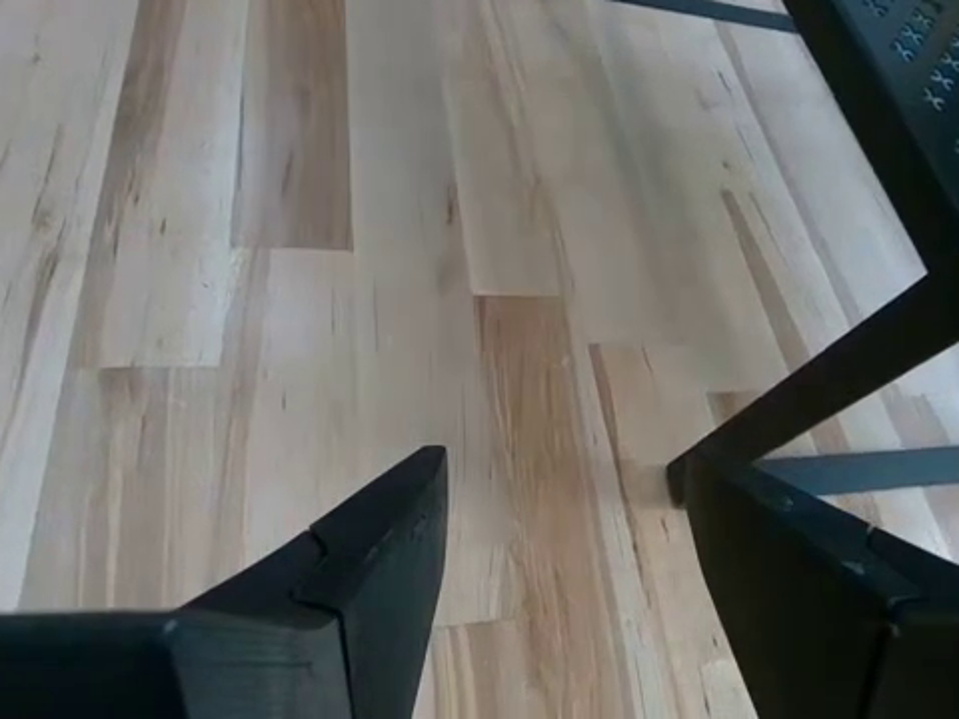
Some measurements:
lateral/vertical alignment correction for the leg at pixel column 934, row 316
Just 73mm to the right and 20mm up.
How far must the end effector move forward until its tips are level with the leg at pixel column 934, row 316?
Around 27mm forward.
